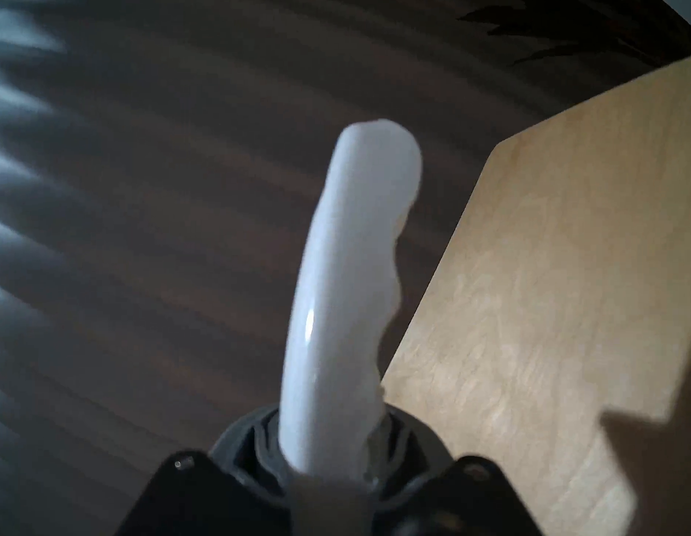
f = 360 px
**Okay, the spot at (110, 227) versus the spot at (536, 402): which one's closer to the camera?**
spot at (536, 402)

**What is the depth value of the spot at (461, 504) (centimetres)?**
6.5

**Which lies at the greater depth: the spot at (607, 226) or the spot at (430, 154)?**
spot at (430, 154)

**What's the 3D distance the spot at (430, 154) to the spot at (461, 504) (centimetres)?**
97.8

